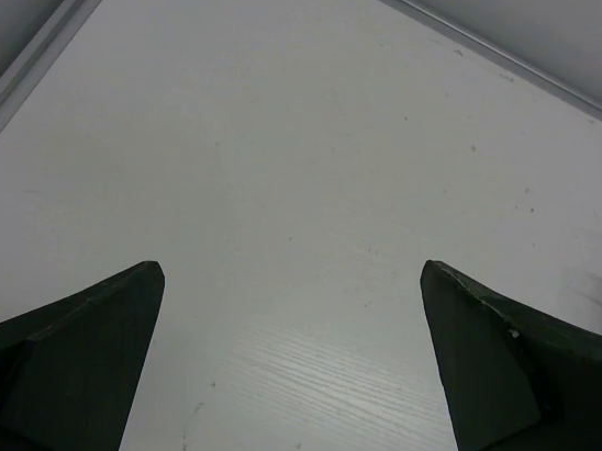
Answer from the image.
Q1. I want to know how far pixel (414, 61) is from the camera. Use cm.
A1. 55 centimeters

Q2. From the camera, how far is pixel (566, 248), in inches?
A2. 20 inches

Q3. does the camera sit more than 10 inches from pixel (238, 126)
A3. yes

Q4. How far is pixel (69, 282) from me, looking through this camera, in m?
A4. 0.36 meters

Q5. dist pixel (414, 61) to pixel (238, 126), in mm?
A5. 256 millimeters

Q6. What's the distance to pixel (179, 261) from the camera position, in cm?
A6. 39 centimeters

